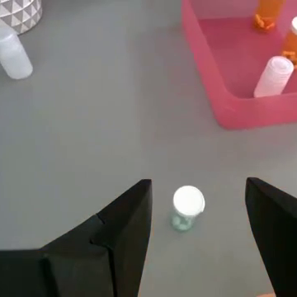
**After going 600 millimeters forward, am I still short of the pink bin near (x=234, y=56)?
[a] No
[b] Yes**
a

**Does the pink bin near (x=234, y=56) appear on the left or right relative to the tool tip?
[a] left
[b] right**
b

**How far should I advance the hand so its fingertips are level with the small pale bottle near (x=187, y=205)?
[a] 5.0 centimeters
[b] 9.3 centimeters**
b

